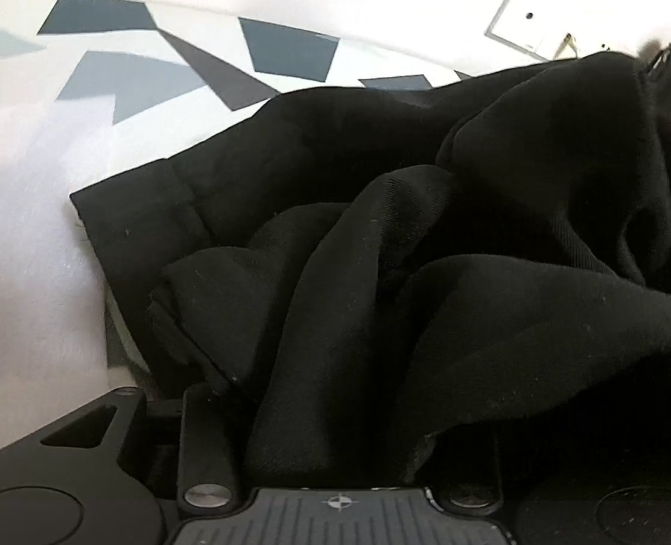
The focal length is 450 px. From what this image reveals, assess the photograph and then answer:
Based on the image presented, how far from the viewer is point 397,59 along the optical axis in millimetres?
449

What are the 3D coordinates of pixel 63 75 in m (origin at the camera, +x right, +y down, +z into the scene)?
(-0.192, -0.136, 0.251)

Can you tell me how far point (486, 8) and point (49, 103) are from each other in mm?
467

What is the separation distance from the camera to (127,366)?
169mm

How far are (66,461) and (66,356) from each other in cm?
11.6

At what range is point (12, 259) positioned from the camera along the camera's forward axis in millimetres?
174

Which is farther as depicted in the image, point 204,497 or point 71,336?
point 71,336

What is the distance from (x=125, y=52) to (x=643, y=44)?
0.737 metres

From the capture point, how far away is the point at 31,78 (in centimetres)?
23.7

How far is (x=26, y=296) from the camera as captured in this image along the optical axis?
0.169 metres

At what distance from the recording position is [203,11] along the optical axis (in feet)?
1.188

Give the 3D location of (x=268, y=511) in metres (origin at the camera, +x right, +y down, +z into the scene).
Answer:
(-0.011, 0.037, 0.063)

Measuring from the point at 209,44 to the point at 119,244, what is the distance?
233mm

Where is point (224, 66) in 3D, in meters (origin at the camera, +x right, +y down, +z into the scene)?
(-0.088, -0.161, 0.318)

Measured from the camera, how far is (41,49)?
0.255m

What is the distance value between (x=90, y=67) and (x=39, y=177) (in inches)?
4.47

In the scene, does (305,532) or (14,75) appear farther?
(14,75)

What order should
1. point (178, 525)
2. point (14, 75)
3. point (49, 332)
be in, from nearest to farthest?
point (178, 525) → point (49, 332) → point (14, 75)

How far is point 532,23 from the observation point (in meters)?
0.471

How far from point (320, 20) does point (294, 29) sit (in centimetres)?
3.1

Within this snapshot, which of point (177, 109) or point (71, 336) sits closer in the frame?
point (71, 336)

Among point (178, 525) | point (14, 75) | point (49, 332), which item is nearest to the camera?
point (178, 525)

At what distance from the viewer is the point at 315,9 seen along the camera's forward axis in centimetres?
40.3
